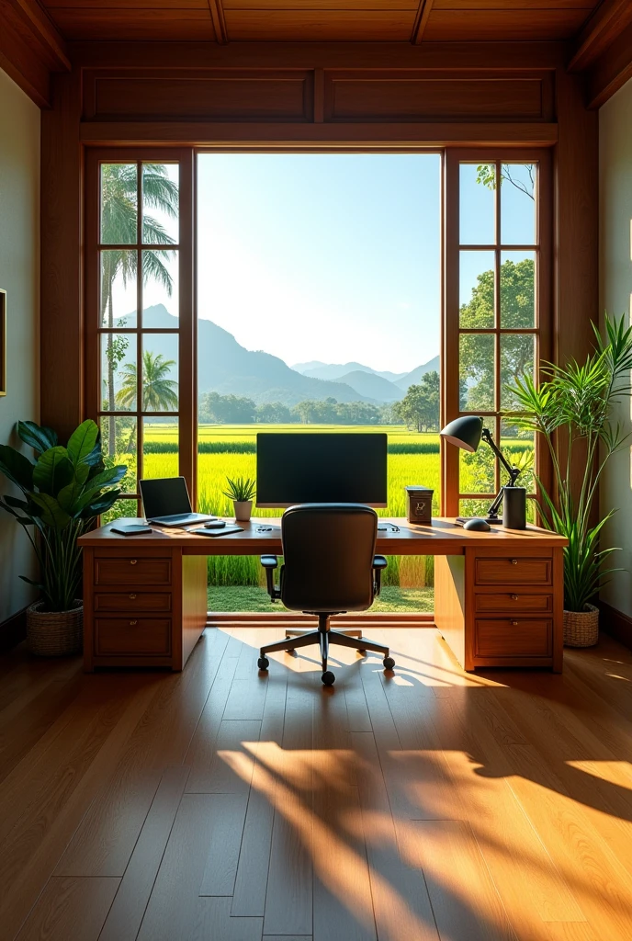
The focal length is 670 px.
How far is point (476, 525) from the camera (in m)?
3.613
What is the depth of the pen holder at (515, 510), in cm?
369.1
